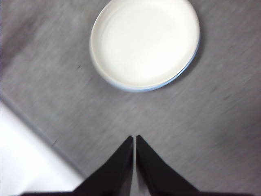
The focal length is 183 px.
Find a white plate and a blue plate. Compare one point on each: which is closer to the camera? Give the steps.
White plate: at (145, 41), depth ≈ 37.0 cm
Blue plate: at (142, 88), depth ≈ 33.0 cm
Comparison: 33.0 < 37.0
Closer: blue plate
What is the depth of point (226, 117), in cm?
30.2
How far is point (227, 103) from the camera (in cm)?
30.7
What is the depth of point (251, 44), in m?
0.32
